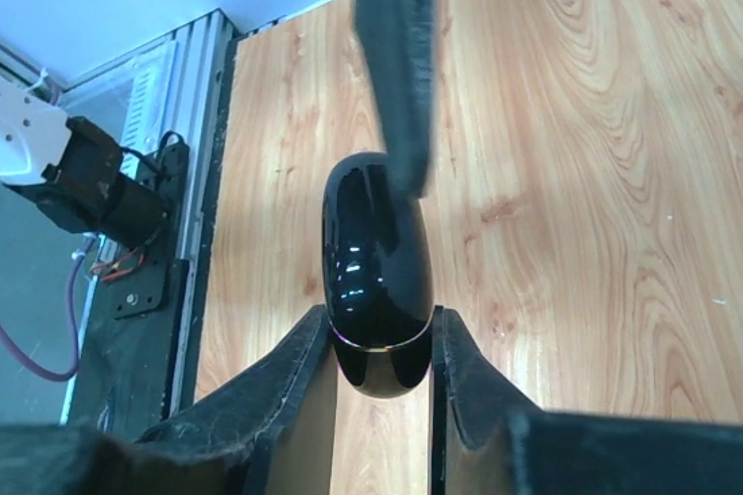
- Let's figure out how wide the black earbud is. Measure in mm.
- 21 mm
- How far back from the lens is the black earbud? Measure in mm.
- 117 mm
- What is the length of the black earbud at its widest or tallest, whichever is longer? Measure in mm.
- 55 mm
